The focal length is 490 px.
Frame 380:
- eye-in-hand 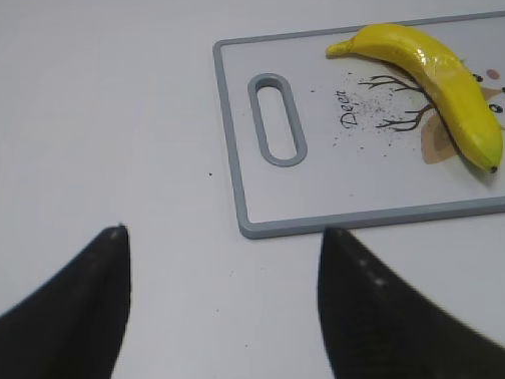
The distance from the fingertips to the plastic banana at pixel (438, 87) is 37.6 centimeters.
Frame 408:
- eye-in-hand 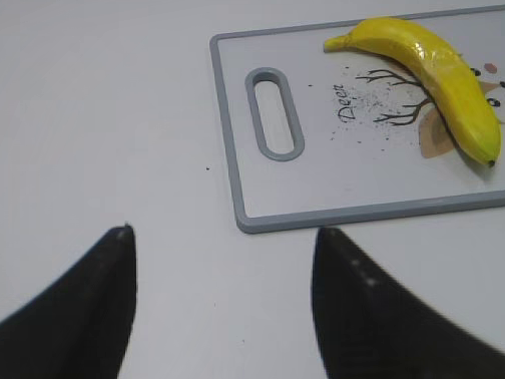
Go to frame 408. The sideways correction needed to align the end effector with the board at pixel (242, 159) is 1.9 centimeters right.
